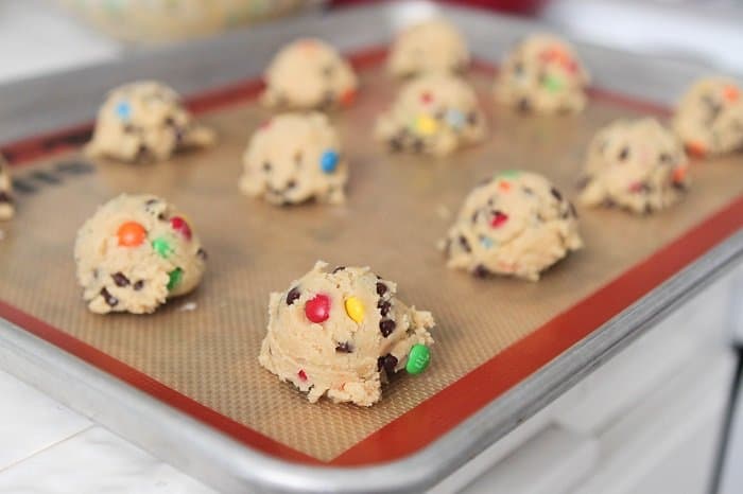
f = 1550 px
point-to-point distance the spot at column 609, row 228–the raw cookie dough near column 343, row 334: 6.4 inches
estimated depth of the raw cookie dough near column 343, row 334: 18.1 inches
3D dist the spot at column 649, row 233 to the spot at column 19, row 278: 9.0 inches
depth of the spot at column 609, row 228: 23.0 inches
